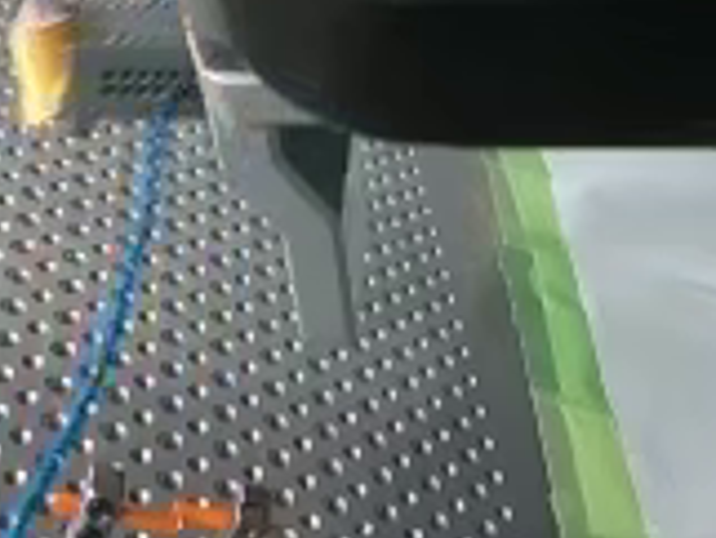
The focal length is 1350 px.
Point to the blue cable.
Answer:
[91, 362]

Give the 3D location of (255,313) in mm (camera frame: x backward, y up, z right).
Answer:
(-573, -19, -42)

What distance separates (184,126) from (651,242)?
10.73 inches

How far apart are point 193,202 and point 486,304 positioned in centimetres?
14.5

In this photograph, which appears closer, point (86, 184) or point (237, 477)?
point (237, 477)

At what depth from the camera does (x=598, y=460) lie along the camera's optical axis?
57.0 centimetres

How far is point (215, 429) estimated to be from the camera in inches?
19.92

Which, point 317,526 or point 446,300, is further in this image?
point 446,300

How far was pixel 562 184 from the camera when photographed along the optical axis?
30.74 inches

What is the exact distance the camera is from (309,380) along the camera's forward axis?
21.64 inches

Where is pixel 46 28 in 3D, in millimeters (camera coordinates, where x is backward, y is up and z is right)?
(-350, 61, -78)

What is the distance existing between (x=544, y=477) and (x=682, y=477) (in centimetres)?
7.6

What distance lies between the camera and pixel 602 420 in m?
0.596

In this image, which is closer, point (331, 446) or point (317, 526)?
point (317, 526)

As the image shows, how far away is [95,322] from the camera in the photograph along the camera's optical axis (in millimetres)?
536

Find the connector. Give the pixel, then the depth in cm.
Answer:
(122, 77), 35.7 cm

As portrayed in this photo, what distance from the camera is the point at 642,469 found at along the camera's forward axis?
1.899 feet

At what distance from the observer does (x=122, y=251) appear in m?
0.581

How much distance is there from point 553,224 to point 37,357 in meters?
0.321
